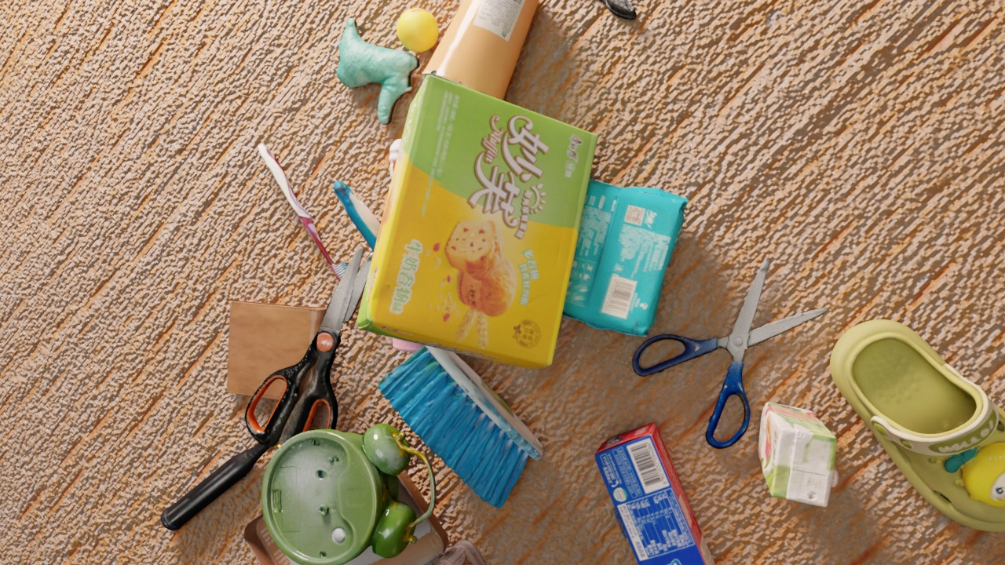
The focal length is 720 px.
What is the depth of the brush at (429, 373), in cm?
64.6
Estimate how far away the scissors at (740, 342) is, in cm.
62.6
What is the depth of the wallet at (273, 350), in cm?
75.2
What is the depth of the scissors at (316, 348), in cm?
71.4
